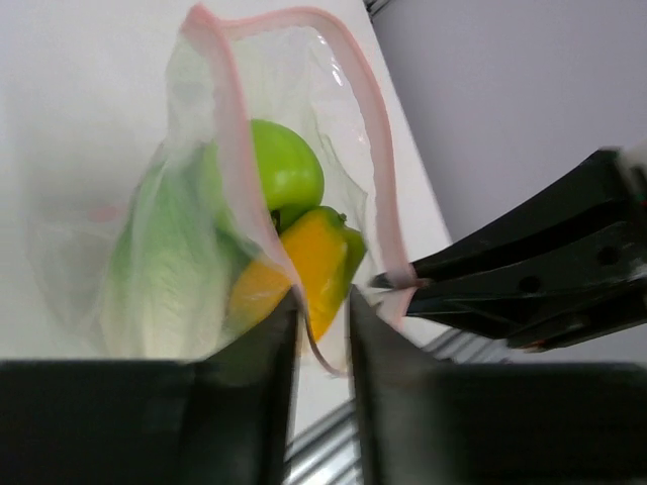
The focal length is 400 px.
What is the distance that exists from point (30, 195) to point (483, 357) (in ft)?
2.45

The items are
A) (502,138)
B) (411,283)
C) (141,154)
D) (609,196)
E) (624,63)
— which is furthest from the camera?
(502,138)

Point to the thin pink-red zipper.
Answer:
(370, 111)

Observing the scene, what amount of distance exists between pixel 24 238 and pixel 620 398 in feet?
1.36

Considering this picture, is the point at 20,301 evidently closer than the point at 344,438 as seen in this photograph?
Yes

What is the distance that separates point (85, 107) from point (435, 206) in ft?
2.01

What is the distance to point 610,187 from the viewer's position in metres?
0.17

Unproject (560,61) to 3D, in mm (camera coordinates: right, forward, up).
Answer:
(399, 668, 316)

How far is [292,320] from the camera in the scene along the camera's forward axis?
0.12 meters

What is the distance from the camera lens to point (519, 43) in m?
0.71

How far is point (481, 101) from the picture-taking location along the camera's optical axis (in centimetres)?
77.3

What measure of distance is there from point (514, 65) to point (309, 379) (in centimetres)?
65.9

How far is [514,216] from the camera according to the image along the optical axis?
0.19 meters

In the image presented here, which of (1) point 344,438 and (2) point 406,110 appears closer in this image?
(1) point 344,438

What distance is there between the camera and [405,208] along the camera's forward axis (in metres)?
0.72

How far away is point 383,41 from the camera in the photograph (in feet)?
2.94

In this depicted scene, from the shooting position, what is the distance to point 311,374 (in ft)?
1.61

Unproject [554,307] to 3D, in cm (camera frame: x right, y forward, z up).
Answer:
(11.0, 18.9, -3.0)
